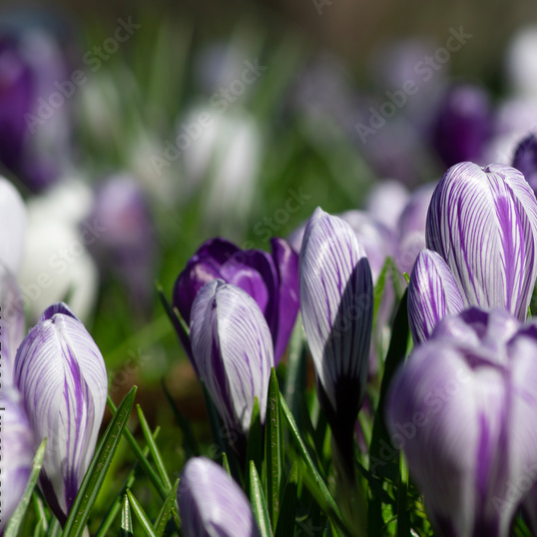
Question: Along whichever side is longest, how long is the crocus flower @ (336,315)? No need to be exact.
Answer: 5 cm.

